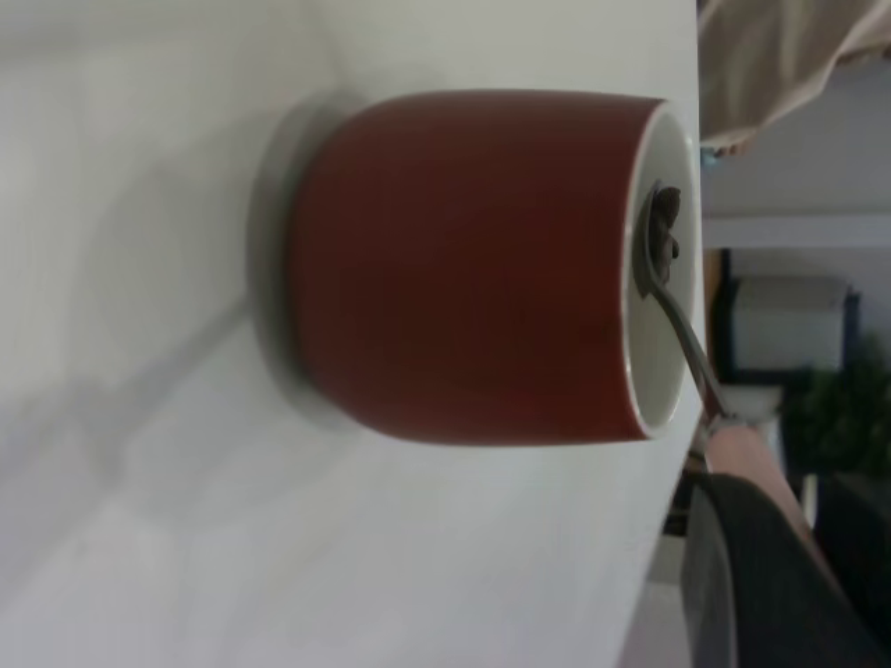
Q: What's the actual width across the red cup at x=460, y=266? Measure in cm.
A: 11.4 centimeters
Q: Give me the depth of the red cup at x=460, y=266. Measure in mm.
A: 182 millimeters
